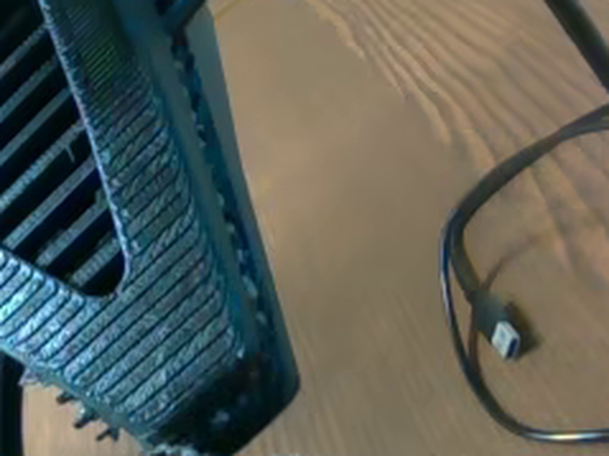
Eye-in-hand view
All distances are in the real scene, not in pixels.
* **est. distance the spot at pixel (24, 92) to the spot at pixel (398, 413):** 0.35 metres
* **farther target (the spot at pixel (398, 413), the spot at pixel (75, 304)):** the spot at pixel (398, 413)
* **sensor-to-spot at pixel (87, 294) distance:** 0.08 metres
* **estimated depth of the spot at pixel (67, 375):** 0.08 metres
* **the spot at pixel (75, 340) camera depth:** 0.08 metres
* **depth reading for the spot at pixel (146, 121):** 0.08 metres
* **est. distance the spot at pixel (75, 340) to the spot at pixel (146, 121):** 0.02 metres
